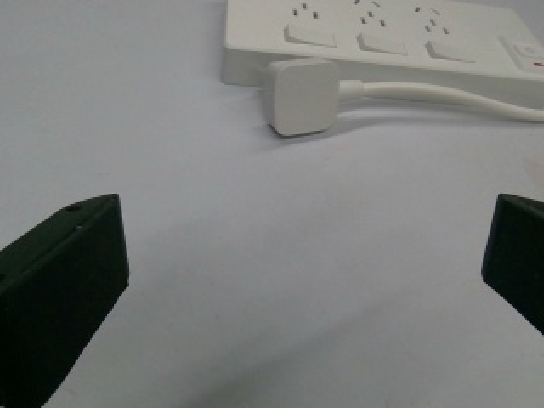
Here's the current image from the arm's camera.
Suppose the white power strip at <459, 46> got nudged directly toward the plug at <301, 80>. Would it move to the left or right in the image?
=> left
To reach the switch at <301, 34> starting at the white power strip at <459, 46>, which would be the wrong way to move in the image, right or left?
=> right
